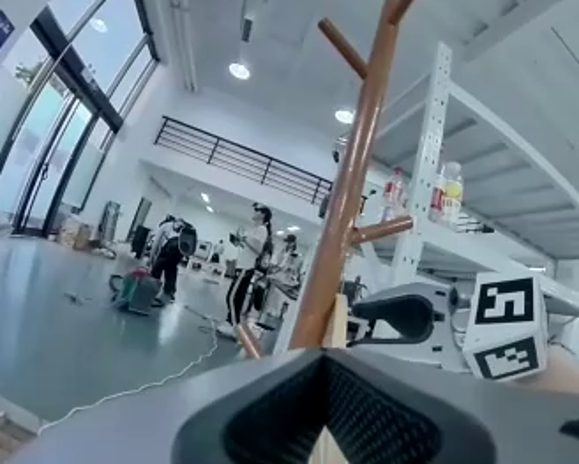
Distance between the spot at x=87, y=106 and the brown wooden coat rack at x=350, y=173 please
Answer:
471 centimeters
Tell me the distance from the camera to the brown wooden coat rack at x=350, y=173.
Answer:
26 centimeters
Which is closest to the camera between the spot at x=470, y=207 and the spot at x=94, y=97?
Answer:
the spot at x=470, y=207
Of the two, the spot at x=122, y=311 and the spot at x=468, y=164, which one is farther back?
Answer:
the spot at x=122, y=311
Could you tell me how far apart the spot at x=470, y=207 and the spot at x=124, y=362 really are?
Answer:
240 centimeters
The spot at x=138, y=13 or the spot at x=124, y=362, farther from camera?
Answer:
the spot at x=138, y=13
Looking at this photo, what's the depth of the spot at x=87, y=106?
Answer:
333 centimeters
